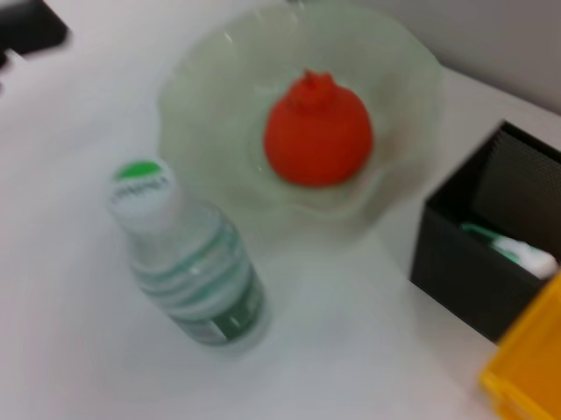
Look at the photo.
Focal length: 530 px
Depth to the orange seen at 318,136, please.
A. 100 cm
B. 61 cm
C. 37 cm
C
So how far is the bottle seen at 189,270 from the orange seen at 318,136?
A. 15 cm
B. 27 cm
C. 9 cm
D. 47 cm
A
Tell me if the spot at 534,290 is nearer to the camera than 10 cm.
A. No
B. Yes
A
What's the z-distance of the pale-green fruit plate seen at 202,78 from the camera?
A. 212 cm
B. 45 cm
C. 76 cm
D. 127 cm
B
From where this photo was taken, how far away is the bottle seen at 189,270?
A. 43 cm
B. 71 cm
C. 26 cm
C
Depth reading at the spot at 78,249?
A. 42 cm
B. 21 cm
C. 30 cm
A
